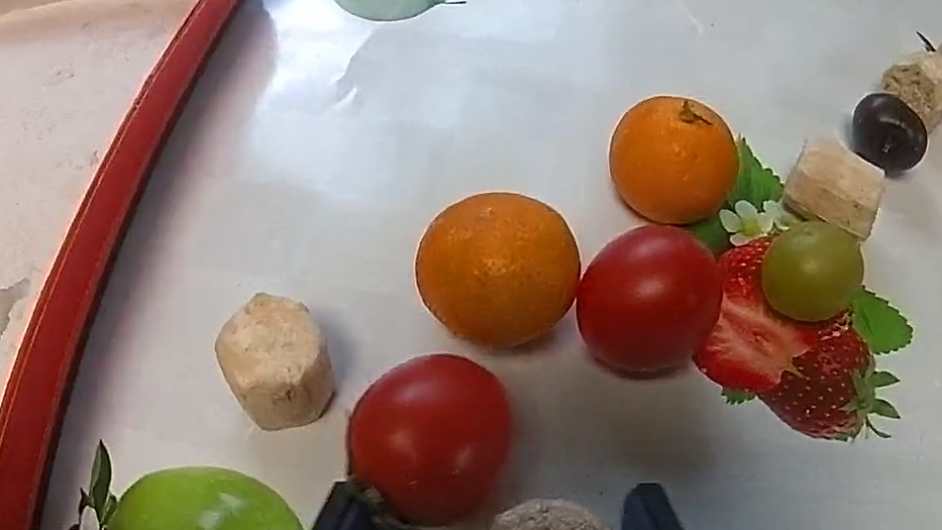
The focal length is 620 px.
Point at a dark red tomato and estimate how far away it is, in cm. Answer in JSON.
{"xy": [428, 434], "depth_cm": 10.4}
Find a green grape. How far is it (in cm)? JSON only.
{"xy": [816, 261], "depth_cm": 13.7}
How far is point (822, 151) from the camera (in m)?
0.15
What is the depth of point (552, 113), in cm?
18.1
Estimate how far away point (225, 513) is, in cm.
12.4
